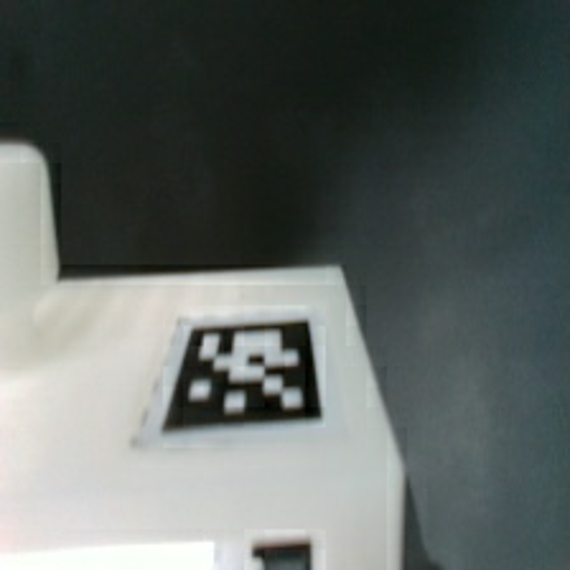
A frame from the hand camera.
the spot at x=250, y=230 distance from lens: 111mm
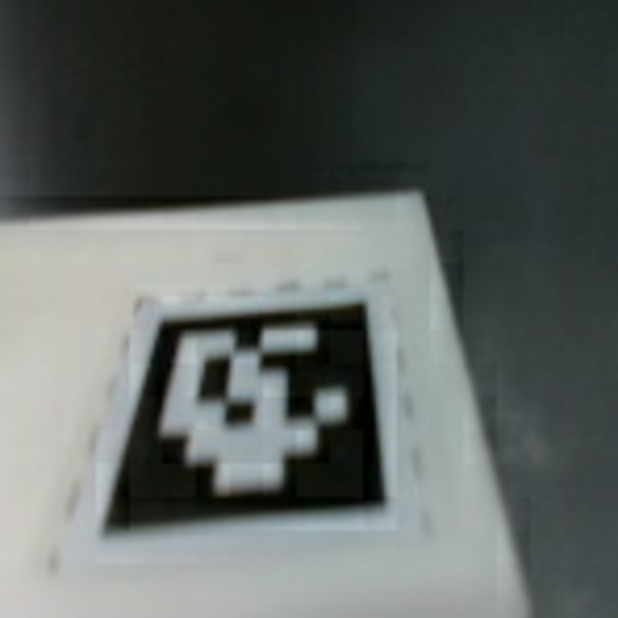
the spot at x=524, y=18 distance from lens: 125mm
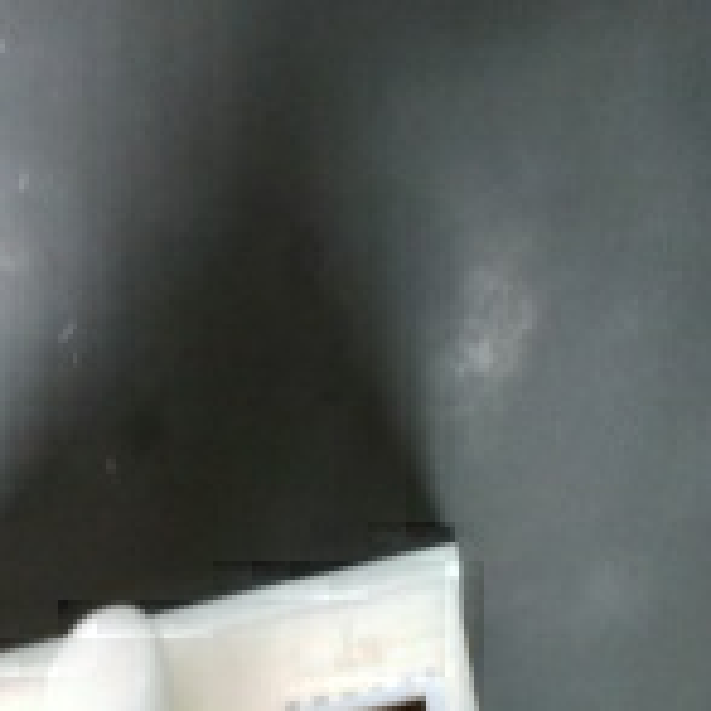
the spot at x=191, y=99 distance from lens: 118mm
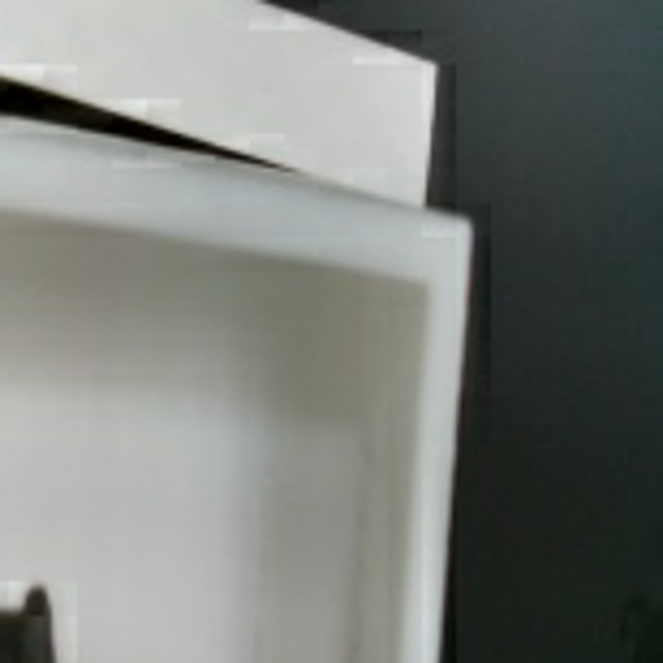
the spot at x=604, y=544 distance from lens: 219mm
